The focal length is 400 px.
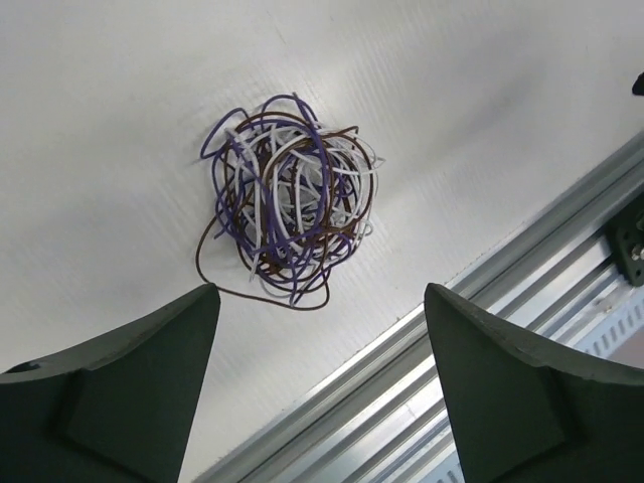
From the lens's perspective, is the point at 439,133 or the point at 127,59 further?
the point at 439,133

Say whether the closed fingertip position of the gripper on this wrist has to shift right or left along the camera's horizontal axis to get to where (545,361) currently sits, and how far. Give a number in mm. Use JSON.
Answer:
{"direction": "right", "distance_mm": 47}

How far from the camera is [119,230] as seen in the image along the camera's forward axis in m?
0.22

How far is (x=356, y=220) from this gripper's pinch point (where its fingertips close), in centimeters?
9.6

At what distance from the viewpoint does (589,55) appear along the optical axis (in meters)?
0.29

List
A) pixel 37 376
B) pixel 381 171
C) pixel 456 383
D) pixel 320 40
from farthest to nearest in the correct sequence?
pixel 381 171
pixel 320 40
pixel 456 383
pixel 37 376

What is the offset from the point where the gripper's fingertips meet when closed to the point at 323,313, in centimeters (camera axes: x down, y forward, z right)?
(2.5, 11.8, 0.9)

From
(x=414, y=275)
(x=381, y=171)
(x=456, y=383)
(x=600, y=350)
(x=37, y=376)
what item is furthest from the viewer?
(x=600, y=350)

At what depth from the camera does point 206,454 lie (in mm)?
262

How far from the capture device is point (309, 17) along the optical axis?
230 millimetres

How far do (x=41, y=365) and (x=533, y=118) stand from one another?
1.078 ft

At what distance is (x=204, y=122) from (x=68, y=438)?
0.627 feet

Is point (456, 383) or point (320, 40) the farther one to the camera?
point (320, 40)

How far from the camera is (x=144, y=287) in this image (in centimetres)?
23.1

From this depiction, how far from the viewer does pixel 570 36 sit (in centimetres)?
28.3

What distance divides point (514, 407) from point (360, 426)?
9.32 inches

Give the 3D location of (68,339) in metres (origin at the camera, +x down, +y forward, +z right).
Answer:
(0.049, 0.224, -0.137)

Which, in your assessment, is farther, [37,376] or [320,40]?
[320,40]

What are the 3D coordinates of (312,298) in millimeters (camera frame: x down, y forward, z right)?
(31, 263, 0)

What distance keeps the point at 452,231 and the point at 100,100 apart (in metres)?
0.24

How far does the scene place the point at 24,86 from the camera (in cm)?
19.7

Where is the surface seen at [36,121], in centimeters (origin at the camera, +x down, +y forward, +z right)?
(-6.7, 20.1, -13.9)

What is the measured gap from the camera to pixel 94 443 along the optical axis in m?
0.07

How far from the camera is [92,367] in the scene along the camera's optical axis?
0.245 ft

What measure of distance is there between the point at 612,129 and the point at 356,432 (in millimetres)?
321

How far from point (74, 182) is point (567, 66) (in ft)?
1.13

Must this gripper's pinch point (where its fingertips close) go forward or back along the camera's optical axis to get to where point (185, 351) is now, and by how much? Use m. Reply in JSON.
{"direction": "back", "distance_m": 0.034}
